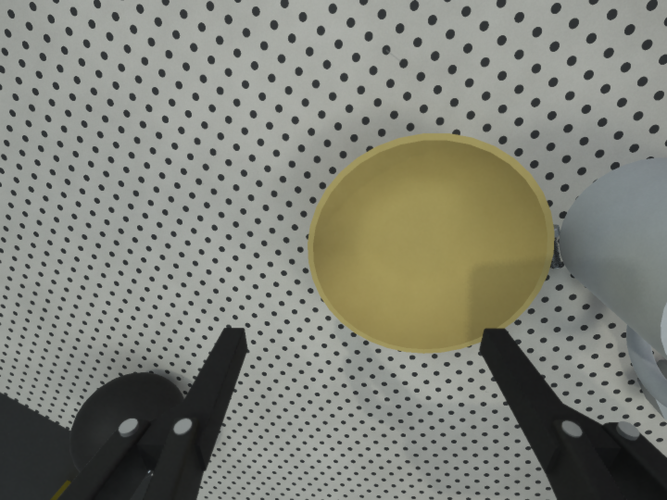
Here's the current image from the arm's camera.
Prompt: Determine whether the point at (348, 404) or the ball located at (118, 407) is closer to the camera.
[1] the ball located at (118, 407)
[2] the point at (348, 404)
Response: 1

Prompt: What distance separates the bowl located at (431, 243) from the ball located at (118, 407)?
[1] 14 cm
[2] 23 cm
Response: 2

Prompt: Which lies at the greater depth: the point at (352, 20) or the point at (295, 143)?
[1] the point at (352, 20)
[2] the point at (295, 143)
Response: 2

Prompt: What is the depth value of the bowl located at (431, 243)?
[1] 20 cm
[2] 7 cm
[3] 12 cm
[4] 33 cm
Response: 1

Prompt: Is the point at (471, 261) more remote from the camera than the point at (110, 376)?
[1] Yes
[2] No
Response: 2

